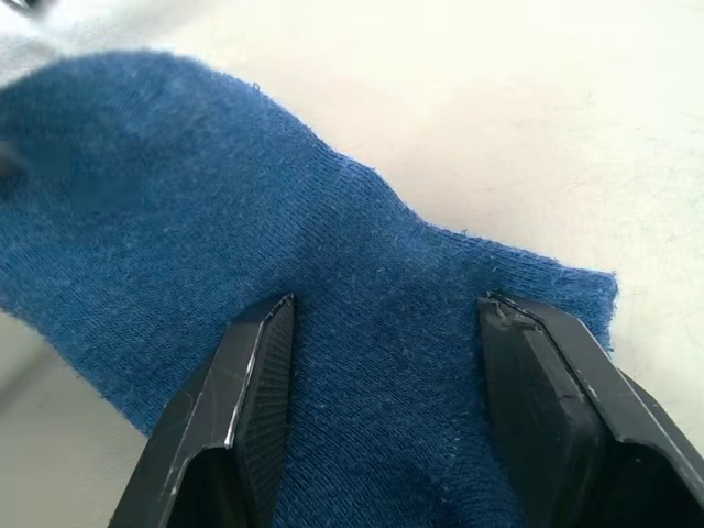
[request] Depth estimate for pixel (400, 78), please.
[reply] 14.8 cm, roughly.
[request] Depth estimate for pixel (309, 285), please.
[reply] 9.6 cm, roughly.
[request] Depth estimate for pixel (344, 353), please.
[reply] 9.1 cm, roughly.
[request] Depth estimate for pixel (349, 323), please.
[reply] 9.3 cm, roughly.
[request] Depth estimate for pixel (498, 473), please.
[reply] 7.9 cm, roughly.
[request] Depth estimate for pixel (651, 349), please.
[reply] 9.7 cm, roughly.
